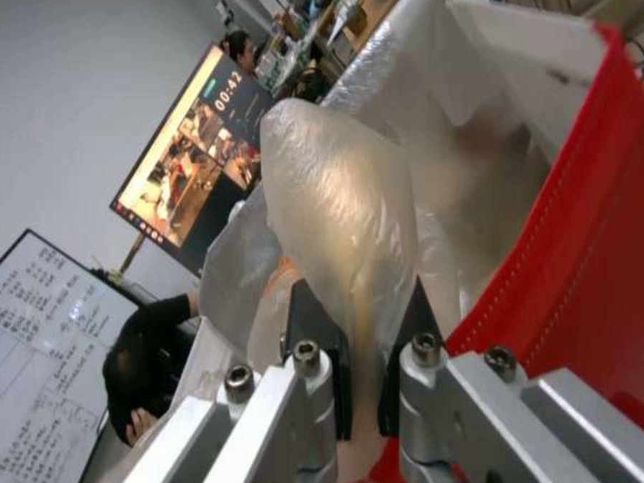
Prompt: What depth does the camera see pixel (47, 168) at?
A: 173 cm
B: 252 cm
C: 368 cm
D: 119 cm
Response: B

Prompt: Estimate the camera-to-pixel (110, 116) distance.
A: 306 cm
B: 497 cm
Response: A

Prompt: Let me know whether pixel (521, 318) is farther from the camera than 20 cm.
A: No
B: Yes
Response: A

